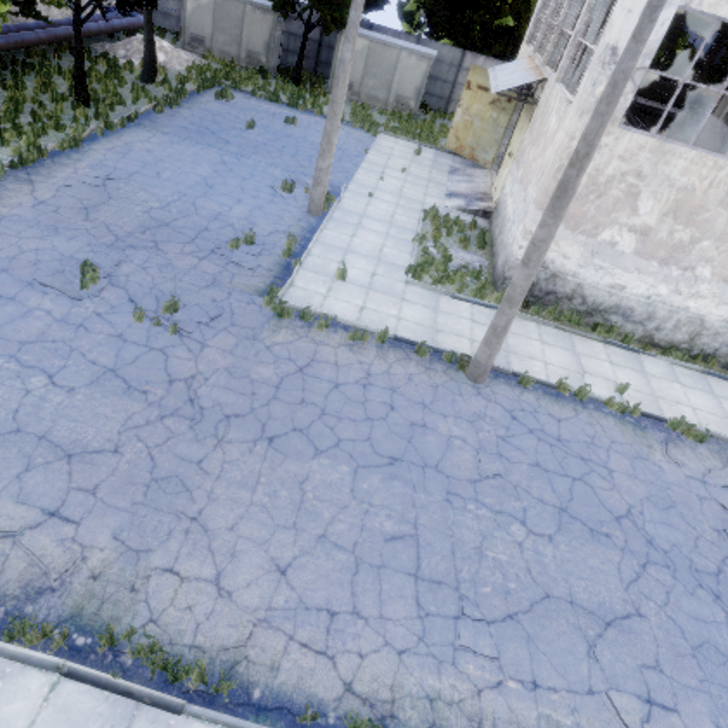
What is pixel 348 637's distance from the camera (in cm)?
773

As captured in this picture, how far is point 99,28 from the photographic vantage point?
26.6 metres

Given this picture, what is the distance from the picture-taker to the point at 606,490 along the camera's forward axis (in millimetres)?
11404

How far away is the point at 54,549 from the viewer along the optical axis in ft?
24.8

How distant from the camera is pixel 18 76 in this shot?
20.8m

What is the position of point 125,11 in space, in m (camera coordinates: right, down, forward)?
(-8.59, -12.68, 19.32)

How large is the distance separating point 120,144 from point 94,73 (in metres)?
7.70

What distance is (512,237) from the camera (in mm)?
16808

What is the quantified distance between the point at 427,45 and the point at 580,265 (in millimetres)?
24056

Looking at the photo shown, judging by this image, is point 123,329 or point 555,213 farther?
point 123,329

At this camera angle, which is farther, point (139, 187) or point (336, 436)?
point (139, 187)

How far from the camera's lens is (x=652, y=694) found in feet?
27.1

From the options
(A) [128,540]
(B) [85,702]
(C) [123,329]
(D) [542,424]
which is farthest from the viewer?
(D) [542,424]

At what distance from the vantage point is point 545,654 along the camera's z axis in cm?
829

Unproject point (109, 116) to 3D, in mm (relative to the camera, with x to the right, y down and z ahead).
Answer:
(-9242, -8987, 19593)

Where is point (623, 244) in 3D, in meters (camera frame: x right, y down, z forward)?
(7.06, -3.28, 15.25)

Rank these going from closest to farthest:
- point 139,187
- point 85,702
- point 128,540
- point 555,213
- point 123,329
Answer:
point 85,702 → point 128,540 → point 555,213 → point 123,329 → point 139,187

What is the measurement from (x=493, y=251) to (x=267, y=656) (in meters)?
15.3

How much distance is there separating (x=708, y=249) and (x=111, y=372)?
49.5 feet

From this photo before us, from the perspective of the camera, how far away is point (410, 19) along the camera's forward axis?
127 ft

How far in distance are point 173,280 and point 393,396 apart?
6.08m

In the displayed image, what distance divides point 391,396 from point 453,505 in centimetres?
286
